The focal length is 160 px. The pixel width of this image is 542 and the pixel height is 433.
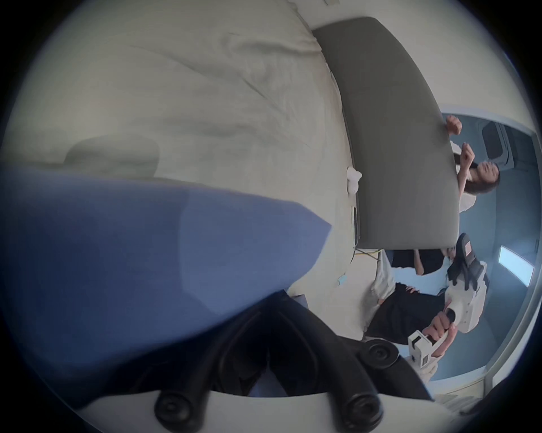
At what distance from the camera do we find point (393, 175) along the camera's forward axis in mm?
508

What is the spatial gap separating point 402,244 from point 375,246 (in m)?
0.12

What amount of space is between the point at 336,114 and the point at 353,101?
11.28 inches

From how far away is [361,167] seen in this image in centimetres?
59.3

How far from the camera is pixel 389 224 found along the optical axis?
542 millimetres

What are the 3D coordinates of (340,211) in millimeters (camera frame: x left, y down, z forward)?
(-176, -14, 385)

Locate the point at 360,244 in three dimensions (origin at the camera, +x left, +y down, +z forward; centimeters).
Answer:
(-39.1, 11.9, 63.3)

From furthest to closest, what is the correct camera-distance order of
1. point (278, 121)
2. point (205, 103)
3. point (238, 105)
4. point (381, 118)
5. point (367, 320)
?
point (367, 320) > point (381, 118) > point (278, 121) > point (238, 105) > point (205, 103)

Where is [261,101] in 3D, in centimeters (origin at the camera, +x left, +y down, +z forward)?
(1.0, -11.7, 13.4)

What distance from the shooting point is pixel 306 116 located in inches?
8.85

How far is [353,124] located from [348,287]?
0.75m

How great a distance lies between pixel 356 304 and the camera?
0.65 meters

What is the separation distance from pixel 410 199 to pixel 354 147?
0.32 metres

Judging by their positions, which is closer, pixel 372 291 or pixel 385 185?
pixel 385 185

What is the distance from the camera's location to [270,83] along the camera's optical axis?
14.0 centimetres

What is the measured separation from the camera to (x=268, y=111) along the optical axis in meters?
0.14

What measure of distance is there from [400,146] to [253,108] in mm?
666

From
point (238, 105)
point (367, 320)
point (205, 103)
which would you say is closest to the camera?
point (205, 103)

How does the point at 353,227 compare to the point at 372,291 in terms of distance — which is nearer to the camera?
the point at 353,227

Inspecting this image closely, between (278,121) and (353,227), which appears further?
(353,227)

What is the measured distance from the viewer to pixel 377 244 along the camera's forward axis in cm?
58.3

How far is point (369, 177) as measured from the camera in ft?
1.89

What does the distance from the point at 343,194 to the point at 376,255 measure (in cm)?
45.6
